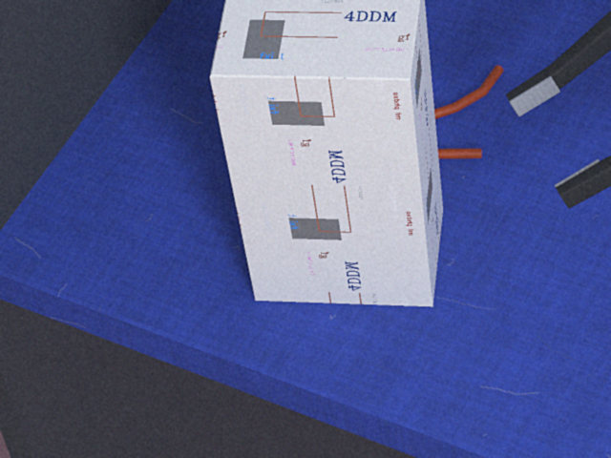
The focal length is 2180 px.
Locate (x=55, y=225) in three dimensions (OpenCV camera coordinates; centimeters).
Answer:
(-14.2, -0.2, 124.2)

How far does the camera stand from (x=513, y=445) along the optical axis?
1.117 metres

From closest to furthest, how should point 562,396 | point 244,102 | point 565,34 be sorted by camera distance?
point 244,102 → point 562,396 → point 565,34

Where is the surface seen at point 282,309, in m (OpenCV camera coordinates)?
(-0.013, 0.044, 1.187)

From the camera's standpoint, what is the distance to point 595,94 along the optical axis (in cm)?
126.1

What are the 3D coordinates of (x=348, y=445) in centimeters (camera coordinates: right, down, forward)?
(3.8, 19.0, 191.4)

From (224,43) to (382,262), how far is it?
0.528 ft

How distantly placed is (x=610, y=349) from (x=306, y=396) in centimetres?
16.3

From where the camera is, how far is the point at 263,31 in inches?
41.99

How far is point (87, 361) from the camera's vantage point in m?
1.396

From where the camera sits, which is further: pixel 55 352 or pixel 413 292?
pixel 55 352

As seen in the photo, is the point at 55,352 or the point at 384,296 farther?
the point at 55,352

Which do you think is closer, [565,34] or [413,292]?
[413,292]

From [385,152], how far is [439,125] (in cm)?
18.4

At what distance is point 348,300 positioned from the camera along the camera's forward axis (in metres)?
1.181

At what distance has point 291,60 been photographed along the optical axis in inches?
41.44

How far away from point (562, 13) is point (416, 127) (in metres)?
0.265

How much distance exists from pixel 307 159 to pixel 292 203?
37 millimetres

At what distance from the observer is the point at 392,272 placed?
115.7 centimetres

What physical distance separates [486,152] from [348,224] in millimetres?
145

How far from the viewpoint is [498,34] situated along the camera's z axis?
1.299 metres

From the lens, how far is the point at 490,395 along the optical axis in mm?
1137

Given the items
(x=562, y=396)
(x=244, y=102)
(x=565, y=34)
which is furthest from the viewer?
(x=565, y=34)
